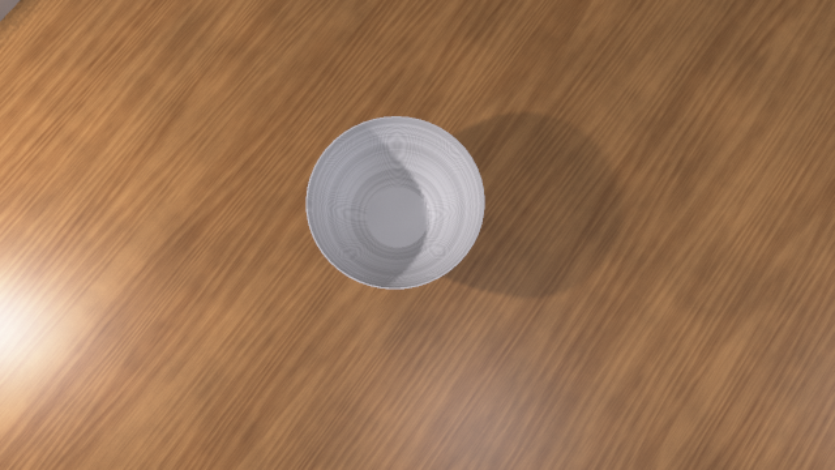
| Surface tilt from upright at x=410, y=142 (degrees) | 37 |
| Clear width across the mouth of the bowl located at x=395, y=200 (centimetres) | 12.9 |
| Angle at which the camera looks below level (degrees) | 78 |
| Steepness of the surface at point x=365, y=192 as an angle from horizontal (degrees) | 44 |
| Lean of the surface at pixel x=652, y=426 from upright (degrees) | 90 |
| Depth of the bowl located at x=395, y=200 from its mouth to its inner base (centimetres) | 5.1 |
